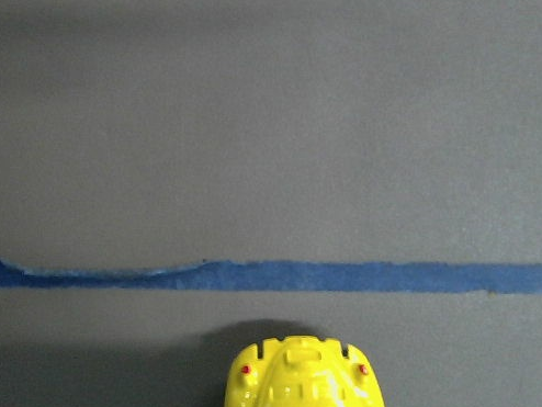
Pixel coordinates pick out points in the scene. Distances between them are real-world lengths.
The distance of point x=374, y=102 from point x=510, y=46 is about two inches.
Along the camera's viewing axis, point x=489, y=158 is six inches out.
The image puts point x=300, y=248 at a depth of six inches.
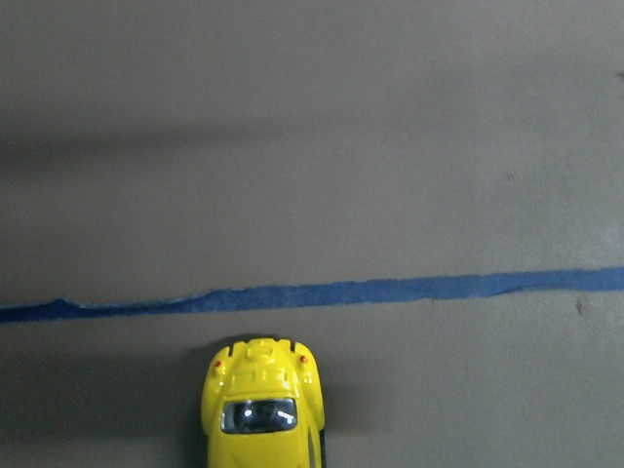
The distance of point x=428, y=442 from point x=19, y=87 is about nine inches.
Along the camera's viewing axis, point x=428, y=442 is eight inches out.
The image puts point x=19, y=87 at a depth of seven inches.
